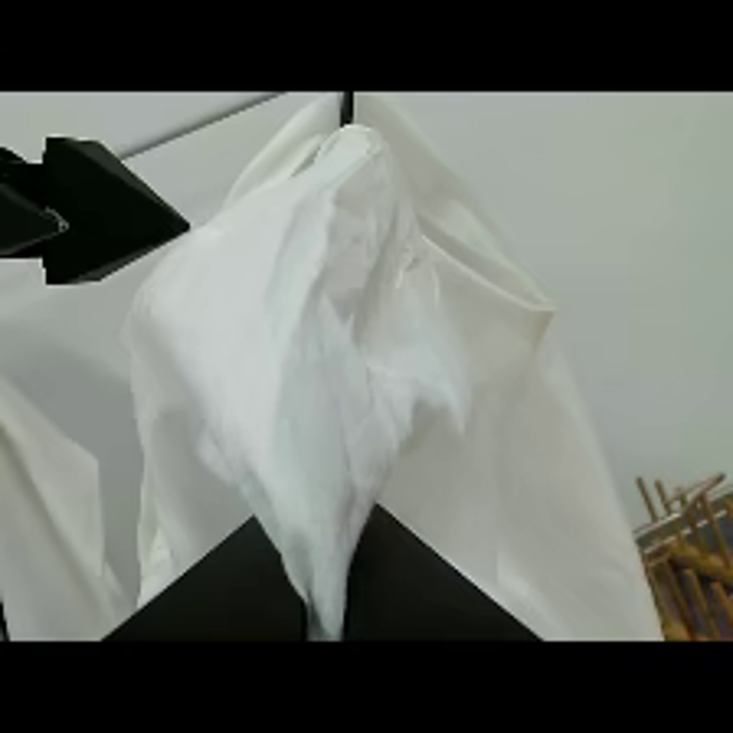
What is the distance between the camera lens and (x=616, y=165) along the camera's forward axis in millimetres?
864

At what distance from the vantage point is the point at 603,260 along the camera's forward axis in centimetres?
87.6

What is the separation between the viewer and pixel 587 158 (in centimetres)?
85.7

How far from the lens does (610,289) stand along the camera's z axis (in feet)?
2.90
